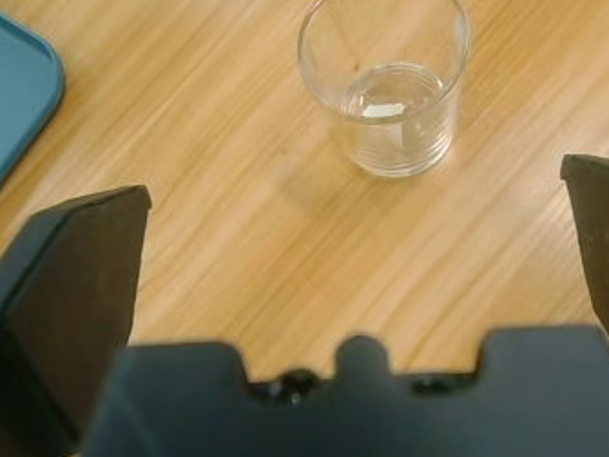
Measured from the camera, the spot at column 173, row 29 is thirty-five centimetres away.
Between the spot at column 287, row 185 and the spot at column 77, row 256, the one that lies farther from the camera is the spot at column 287, row 185.
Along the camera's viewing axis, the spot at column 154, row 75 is thirty-four centimetres out.
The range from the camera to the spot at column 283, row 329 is twenty-nine centimetres.
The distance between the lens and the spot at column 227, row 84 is thirty-three centimetres.
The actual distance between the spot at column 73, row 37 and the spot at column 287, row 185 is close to eighteen centimetres.
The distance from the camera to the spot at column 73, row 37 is thirty-six centimetres.
